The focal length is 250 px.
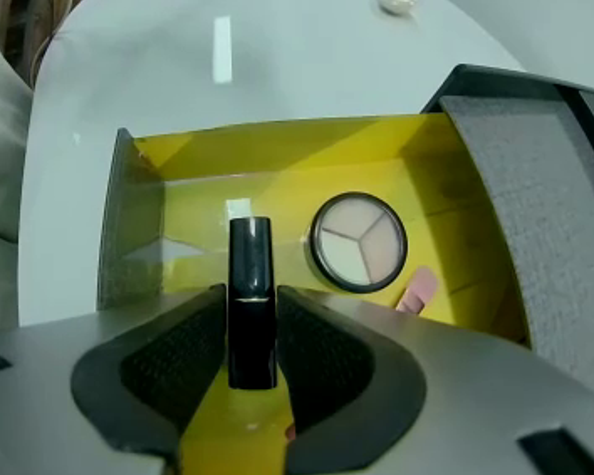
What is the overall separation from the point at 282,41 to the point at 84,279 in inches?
9.50

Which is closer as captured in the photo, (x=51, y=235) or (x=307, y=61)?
(x=51, y=235)

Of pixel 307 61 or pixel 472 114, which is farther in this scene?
pixel 307 61

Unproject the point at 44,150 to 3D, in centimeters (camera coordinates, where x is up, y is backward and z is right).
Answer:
(5.3, -12.5, -18.7)

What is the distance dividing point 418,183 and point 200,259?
0.14 meters

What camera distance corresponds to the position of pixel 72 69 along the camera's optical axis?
0.466 feet

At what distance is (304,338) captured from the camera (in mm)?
98

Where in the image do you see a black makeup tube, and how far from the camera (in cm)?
(249, 294), 11.3 cm

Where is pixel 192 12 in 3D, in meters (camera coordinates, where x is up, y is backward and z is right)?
(0.228, -0.178, -0.104)

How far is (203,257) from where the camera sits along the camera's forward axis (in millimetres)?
132

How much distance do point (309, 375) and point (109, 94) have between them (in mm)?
226

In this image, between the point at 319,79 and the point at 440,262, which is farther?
the point at 319,79

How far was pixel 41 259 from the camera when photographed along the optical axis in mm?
114

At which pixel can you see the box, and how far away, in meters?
[270,161], 0.136 meters

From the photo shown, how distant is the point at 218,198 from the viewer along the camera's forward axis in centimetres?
13.9

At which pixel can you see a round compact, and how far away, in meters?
(356, 240), 0.128 meters

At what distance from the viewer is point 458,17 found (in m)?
0.24

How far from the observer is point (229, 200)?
0.458 ft

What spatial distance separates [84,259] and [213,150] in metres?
0.10

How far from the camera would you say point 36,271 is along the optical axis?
0.367 ft
